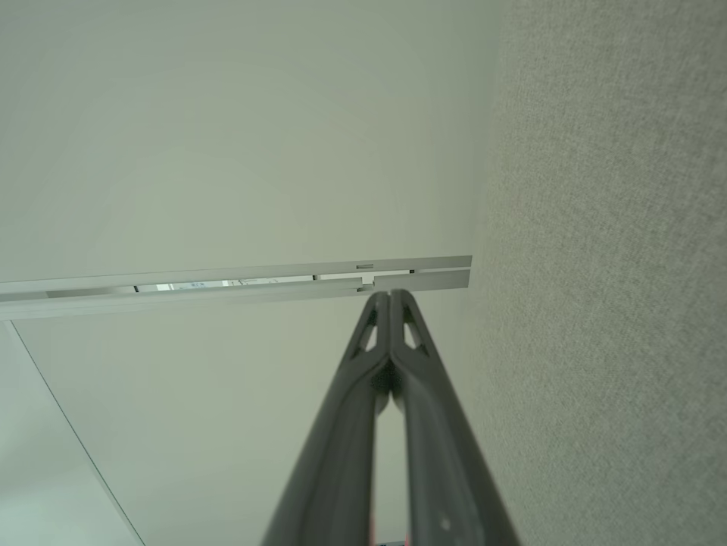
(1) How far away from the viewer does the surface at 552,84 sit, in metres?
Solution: about 0.228m
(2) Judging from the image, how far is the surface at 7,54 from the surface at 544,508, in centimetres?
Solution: about 91.8cm
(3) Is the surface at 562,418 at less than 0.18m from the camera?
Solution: nope
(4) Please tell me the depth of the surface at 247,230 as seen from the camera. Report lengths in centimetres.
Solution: about 72.9cm
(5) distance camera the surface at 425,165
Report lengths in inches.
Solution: about 26.5in
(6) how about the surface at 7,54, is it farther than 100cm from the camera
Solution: nope
